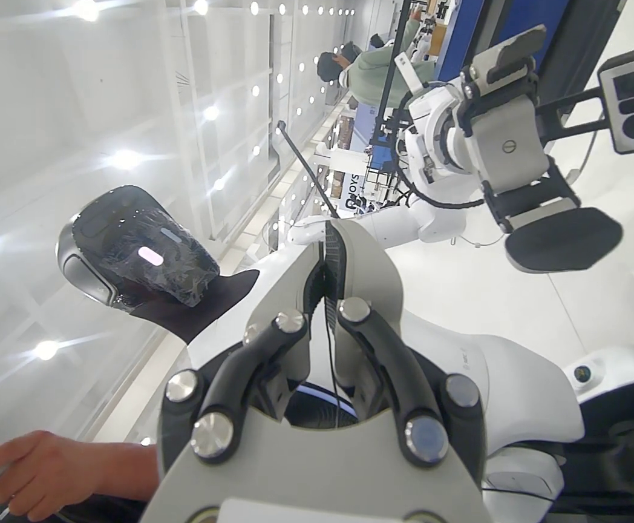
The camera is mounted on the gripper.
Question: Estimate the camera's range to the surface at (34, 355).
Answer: 2.986 m

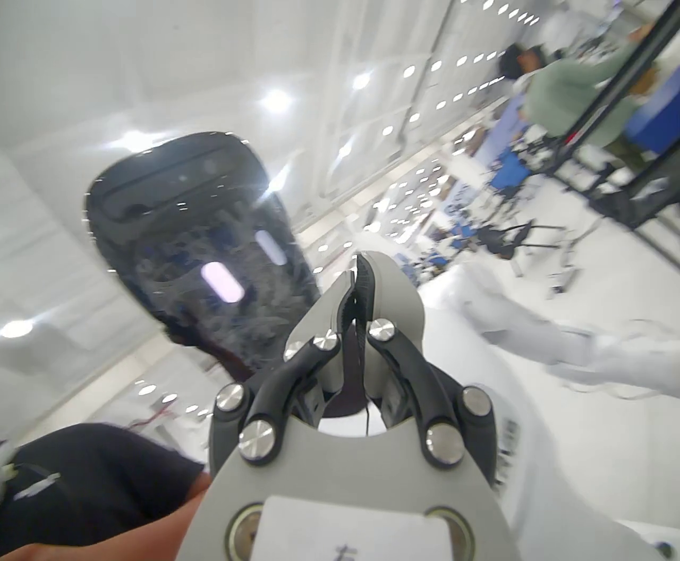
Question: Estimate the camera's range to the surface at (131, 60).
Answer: 2.248 m

